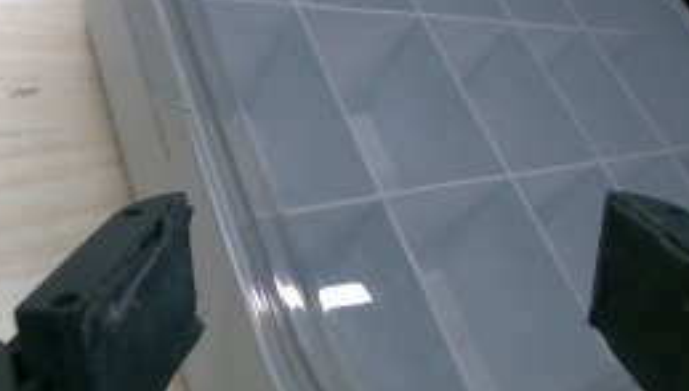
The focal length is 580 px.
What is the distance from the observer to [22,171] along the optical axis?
0.627 ft

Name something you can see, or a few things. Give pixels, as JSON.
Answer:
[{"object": "box", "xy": [426, 65]}]

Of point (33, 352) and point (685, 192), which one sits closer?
point (33, 352)

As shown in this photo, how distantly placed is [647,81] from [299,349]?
0.24 metres

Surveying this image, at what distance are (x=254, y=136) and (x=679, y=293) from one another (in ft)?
0.30

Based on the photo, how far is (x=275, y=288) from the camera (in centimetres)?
12.0

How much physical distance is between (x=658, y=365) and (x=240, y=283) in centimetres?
7.5

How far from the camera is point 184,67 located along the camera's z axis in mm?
136

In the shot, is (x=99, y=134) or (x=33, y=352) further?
(x=99, y=134)

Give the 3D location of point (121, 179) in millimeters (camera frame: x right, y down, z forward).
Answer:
(-79, -6, 206)

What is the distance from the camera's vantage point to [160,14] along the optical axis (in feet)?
0.47

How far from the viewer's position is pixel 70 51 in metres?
0.22

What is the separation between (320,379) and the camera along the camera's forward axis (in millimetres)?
116

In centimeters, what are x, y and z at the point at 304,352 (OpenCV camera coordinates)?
(-0.8, 3.2, 11.7)

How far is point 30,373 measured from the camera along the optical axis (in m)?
0.07

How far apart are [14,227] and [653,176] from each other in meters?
0.23

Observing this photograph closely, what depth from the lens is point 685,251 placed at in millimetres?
78
